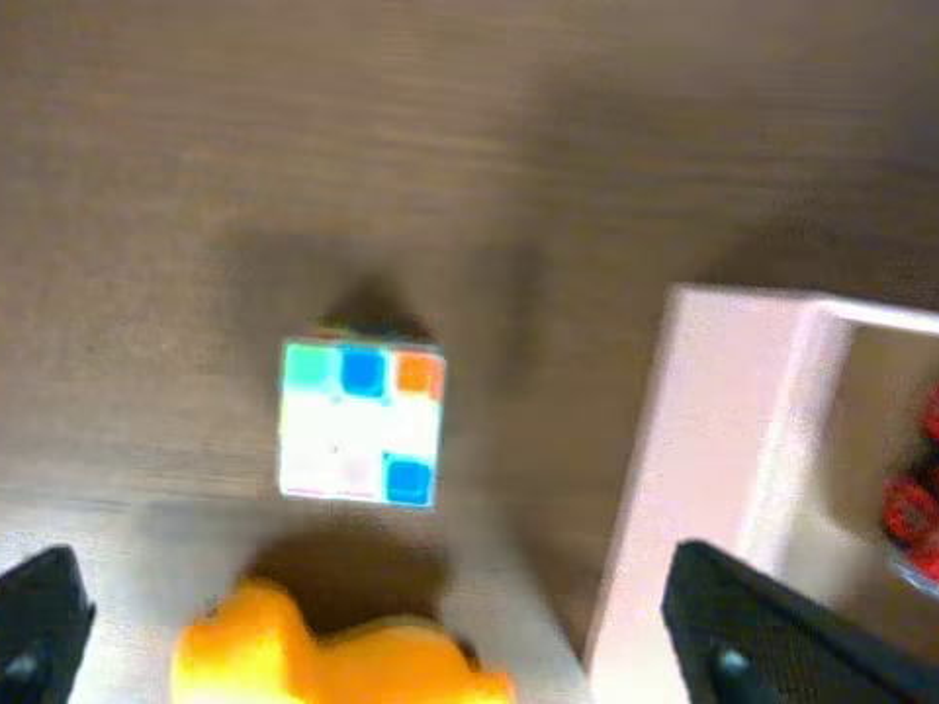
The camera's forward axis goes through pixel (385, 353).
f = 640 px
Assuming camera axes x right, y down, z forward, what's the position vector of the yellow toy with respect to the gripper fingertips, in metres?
(-0.052, 0.085, 0.152)
